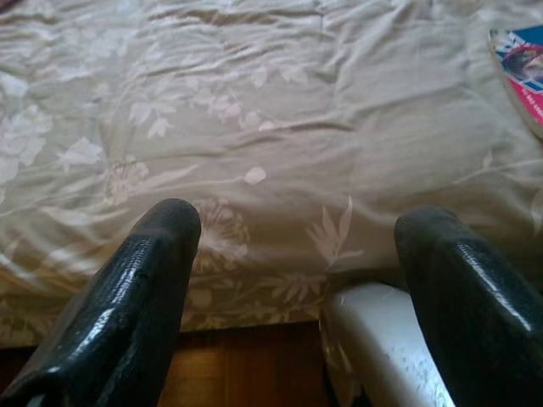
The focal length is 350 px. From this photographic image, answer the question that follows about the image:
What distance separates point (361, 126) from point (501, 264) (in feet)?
0.929

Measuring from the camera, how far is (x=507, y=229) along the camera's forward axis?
0.951 ft

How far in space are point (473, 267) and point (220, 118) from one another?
332 mm

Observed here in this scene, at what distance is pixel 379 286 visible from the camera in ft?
1.015

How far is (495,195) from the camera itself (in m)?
0.288

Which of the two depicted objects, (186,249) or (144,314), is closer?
(144,314)

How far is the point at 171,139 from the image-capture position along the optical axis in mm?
363

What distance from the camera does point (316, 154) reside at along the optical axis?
0.325m

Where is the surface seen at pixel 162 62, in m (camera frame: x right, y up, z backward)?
(-0.138, 0.176, -0.427)

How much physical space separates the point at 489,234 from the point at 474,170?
0.057 metres

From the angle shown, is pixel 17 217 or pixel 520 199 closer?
pixel 520 199

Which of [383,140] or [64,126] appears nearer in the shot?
[383,140]

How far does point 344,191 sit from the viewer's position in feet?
1.005

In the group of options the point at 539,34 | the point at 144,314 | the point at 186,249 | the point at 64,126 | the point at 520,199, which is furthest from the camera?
the point at 64,126

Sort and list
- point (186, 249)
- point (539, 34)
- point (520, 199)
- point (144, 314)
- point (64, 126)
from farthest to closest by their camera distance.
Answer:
1. point (64, 126)
2. point (539, 34)
3. point (520, 199)
4. point (186, 249)
5. point (144, 314)

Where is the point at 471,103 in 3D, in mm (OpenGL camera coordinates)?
(191, 94, -323)

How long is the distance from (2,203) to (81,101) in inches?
5.82

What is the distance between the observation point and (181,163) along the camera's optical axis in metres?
0.346

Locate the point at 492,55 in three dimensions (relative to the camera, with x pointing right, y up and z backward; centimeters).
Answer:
(22.6, 15.0, -34.5)

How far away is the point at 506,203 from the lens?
0.940 ft

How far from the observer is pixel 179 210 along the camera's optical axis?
9.3 cm

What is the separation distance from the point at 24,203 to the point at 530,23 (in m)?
0.566

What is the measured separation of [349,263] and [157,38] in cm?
38.2
